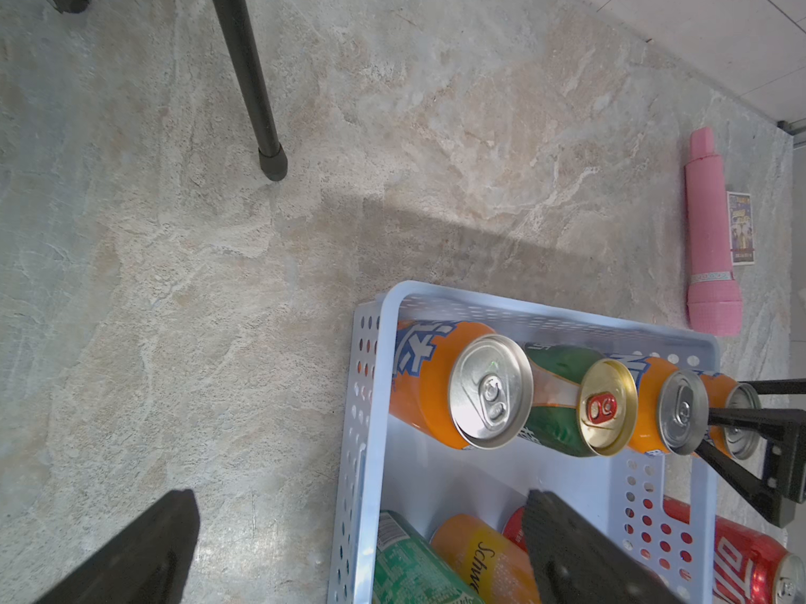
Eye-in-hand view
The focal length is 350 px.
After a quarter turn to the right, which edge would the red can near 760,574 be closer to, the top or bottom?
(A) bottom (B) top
A
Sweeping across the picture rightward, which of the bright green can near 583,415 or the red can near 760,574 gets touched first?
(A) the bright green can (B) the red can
A
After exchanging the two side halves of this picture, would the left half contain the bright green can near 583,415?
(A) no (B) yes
B
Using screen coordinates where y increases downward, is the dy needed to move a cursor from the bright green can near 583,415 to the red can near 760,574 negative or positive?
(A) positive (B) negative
A
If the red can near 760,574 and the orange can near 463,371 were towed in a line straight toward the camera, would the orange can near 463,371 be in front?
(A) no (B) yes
B
